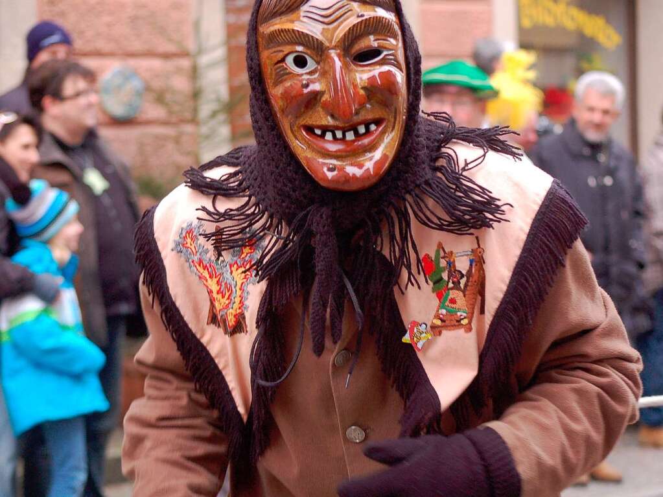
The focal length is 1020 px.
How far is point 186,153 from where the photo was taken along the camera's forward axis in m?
6.16

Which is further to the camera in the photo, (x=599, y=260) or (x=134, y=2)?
(x=134, y=2)

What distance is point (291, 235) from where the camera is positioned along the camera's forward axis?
6.32 ft

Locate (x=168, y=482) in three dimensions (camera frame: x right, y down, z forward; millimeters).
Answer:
(-311, 445, 1943)

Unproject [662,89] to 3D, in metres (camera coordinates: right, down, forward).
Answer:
(3.00, -1.44, 9.24)

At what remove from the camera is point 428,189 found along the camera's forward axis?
74.4 inches

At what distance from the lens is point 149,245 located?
212cm

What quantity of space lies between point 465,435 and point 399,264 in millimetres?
345

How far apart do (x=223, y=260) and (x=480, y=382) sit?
0.56 m

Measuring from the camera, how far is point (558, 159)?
509cm

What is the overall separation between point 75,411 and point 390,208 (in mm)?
2376

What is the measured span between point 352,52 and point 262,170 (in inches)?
12.1

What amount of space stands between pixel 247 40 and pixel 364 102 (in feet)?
0.93

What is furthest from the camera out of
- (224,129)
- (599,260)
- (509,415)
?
(224,129)

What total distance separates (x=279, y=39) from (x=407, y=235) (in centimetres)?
43

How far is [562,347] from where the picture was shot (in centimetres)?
186

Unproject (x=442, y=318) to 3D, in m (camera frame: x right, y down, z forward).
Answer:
(0.20, 0.13, 1.87)

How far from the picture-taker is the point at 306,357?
1.97m

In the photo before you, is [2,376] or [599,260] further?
[599,260]

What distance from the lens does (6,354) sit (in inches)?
149

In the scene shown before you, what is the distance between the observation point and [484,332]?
6.11ft

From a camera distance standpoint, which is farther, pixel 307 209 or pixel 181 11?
pixel 181 11

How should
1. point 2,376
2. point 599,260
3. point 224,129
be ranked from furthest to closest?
point 224,129 → point 599,260 → point 2,376
